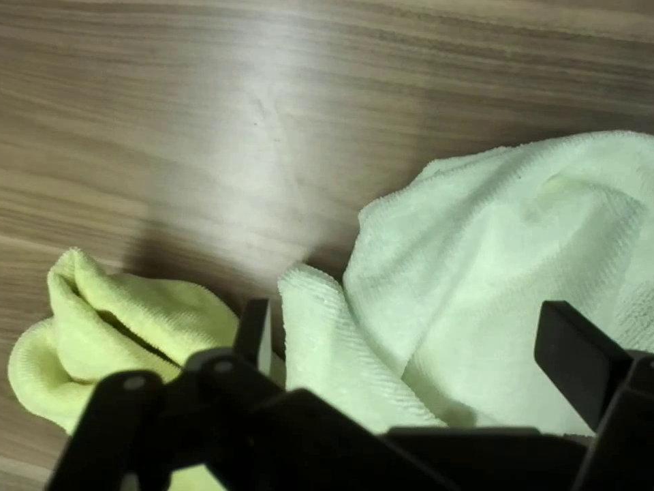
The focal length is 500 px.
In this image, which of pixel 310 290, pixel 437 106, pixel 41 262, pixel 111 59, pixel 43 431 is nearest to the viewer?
pixel 310 290

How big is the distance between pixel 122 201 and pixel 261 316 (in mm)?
199

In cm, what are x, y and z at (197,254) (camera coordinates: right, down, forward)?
(-7.9, 0.5, 30.1)

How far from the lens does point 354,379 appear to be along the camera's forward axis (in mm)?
245

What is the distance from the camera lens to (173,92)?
0.287m

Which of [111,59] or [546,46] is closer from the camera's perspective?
[546,46]

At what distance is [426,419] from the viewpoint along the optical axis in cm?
23.9

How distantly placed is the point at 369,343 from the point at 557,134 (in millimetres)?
144

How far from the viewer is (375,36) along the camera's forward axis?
0.267 m

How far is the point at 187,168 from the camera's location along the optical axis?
11.54 inches

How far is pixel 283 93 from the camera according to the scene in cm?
27.8

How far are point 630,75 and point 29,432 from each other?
42.6 cm

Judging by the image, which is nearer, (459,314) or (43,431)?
(459,314)

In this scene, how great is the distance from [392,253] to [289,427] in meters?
0.168

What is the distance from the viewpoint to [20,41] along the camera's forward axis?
29.6 centimetres

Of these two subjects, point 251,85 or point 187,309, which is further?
point 251,85

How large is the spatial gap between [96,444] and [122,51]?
262 mm

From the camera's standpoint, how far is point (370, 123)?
10.78 inches

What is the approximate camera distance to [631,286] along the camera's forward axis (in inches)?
8.87

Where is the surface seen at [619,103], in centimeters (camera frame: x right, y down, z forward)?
(14.6, -7.1, 25.5)

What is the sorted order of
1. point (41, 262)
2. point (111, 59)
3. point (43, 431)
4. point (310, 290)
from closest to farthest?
point (310, 290), point (111, 59), point (41, 262), point (43, 431)

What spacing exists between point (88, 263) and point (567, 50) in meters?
0.261

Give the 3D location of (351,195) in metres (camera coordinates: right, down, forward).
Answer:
(0.013, -0.028, 0.282)
